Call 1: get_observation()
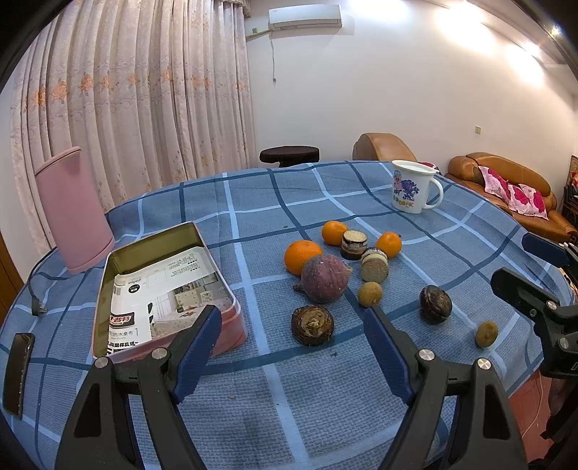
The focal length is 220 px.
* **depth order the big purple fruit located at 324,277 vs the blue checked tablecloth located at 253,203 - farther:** The blue checked tablecloth.
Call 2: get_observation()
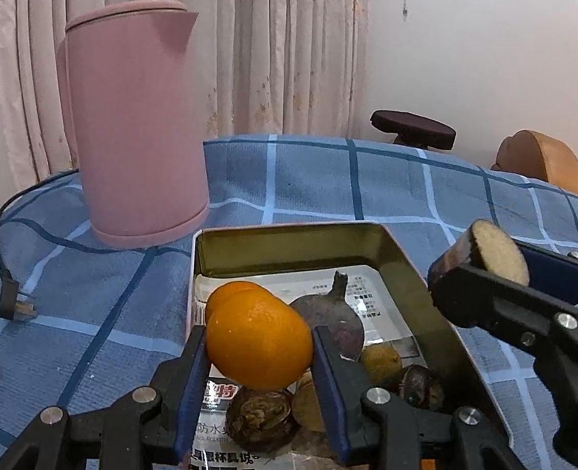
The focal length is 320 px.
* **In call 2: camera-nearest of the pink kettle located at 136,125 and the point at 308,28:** The pink kettle located at 136,125.
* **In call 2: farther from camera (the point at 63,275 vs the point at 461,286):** The point at 63,275.
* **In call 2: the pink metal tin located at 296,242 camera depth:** 10 in.
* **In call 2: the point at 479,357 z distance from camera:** 8 in.
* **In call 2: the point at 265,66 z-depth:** 49 in.
